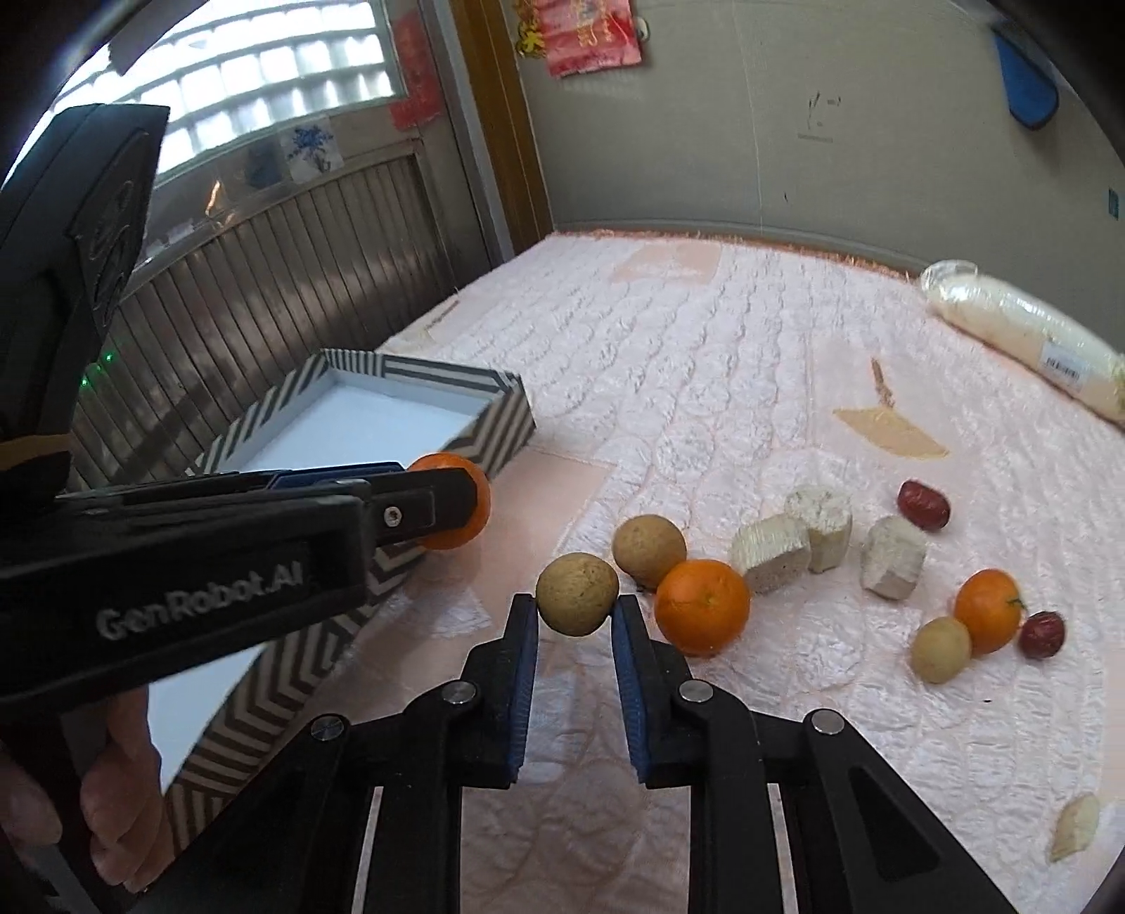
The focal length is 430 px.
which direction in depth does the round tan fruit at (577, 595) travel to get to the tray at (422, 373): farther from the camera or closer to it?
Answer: farther
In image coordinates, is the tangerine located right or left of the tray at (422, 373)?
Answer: right
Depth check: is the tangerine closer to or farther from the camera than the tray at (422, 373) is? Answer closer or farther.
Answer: closer
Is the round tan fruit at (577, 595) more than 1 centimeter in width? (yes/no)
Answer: yes
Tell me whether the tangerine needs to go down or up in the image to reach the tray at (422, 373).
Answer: up
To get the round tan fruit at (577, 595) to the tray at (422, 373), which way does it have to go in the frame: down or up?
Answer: up
